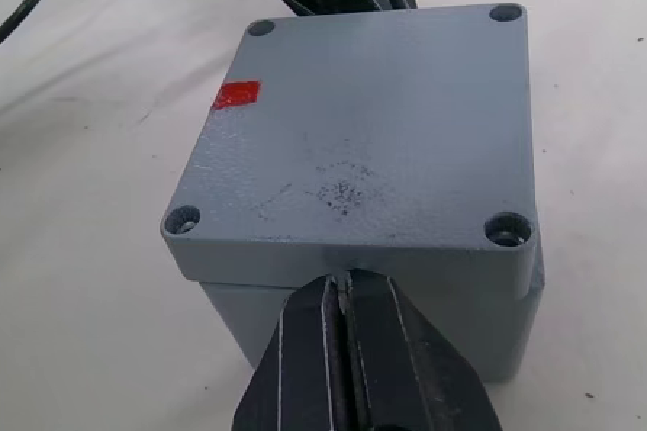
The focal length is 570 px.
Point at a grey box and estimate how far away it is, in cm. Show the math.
Position in the image: (366, 142)
Edge pixels: (166, 213), (532, 189)
Apparent size = √((532 - 166)² + (213 - 189)²) = 367 px
Physical size ≈ 6.7 cm
Distance from the camera = focal length × physical size / apparent size = 570 × 6.7 / 367 = 10.4 cm
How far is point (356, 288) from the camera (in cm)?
9.7
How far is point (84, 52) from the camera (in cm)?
27.1
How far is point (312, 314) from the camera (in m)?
0.10
